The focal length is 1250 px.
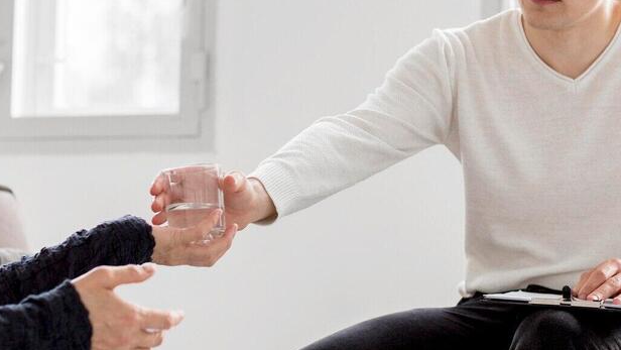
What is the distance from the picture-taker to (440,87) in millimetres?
2375

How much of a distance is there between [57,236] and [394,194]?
1.06 meters

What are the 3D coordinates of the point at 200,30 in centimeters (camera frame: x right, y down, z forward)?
(-32, -42, 358)

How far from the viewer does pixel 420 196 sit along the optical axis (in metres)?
3.26

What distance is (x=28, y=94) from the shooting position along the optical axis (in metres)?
3.84

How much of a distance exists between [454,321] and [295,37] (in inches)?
57.6

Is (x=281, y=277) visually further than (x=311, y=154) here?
Yes

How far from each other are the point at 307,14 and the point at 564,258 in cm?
142

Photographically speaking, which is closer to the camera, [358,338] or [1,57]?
[358,338]

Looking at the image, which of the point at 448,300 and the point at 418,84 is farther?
the point at 448,300

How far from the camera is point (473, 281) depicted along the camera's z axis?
2.28 meters

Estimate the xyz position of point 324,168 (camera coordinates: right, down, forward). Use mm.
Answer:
(25, -11, 2252)

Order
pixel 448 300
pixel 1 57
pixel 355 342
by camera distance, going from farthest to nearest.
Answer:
pixel 1 57 > pixel 448 300 > pixel 355 342

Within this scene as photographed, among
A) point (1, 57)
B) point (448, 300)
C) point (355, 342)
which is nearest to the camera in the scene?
point (355, 342)

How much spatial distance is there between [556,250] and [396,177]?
1098 mm

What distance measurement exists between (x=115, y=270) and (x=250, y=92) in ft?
7.23

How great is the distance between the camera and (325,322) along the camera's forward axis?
3.35 m

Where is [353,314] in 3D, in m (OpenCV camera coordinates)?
(0.11, 0.37, 3.31)

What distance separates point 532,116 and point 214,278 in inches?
56.6

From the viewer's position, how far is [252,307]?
3440 millimetres

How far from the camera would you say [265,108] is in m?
3.45

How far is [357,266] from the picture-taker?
130 inches

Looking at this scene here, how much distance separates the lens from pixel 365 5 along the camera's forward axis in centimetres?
334
